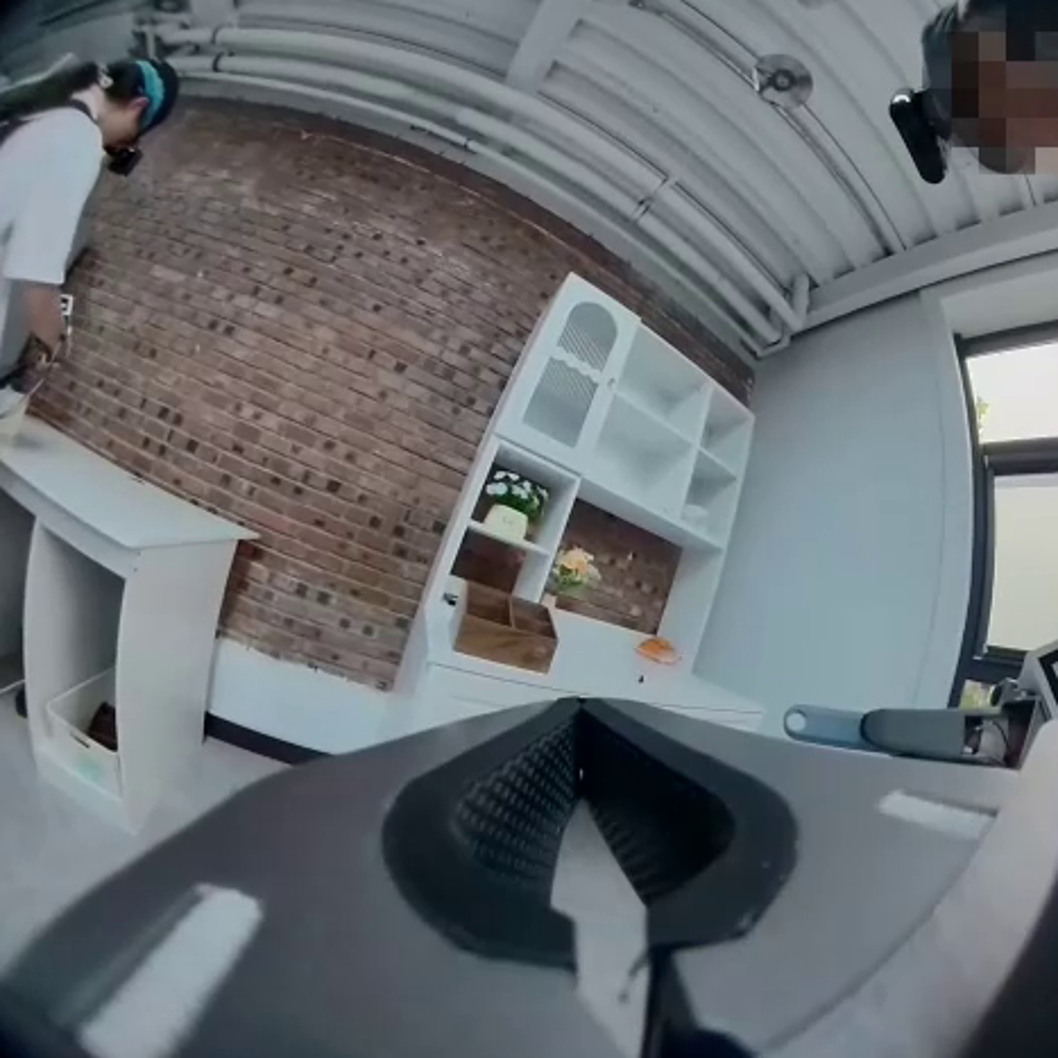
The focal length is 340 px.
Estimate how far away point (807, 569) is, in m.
1.310
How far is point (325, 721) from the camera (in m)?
0.918
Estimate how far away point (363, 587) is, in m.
1.029
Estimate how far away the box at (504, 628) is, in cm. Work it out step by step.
Physical size ≈ 18.1 cm
Opposite edges: (464, 618), (556, 641)
Size in pixels = √((556 − 464)² + (641 − 618)²) = 95 px
Depth = focal length × physical size ÷ size in pixels = 340 × 18.1 ÷ 95 = 64.8 cm
